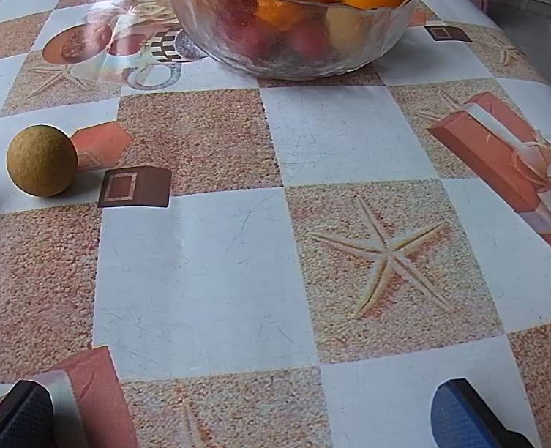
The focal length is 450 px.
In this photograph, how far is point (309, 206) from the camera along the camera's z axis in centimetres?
15.5

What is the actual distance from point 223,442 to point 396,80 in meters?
0.184

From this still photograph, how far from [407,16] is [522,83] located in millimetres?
82

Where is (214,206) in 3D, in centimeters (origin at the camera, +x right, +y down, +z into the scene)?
(-2.1, -0.6, 15.3)

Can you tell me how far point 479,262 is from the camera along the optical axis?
5.65 inches

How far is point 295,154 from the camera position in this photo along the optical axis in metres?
0.172

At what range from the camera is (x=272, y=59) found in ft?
0.609

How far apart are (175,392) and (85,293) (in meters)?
0.043

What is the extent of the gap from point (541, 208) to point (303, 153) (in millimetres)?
100

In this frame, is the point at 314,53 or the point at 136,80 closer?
the point at 314,53

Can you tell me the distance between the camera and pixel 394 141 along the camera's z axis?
0.181m

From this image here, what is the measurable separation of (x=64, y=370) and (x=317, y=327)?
0.073m

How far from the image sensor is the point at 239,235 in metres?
0.145

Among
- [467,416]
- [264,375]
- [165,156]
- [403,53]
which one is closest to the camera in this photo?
[467,416]

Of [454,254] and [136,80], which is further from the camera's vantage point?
[136,80]

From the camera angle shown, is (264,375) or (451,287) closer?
(264,375)

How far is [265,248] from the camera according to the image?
0.143 m

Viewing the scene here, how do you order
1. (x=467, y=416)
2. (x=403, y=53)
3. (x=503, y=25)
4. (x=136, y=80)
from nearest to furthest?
(x=467, y=416)
(x=136, y=80)
(x=403, y=53)
(x=503, y=25)

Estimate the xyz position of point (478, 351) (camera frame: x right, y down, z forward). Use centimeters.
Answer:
(6.2, 3.7, 12.2)

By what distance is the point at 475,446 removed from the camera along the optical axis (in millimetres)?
83

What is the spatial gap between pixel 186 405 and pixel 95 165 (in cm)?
10.0

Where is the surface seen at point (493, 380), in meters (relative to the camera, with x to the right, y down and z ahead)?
(0.066, 0.045, 0.116)

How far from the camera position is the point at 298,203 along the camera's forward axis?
0.511ft
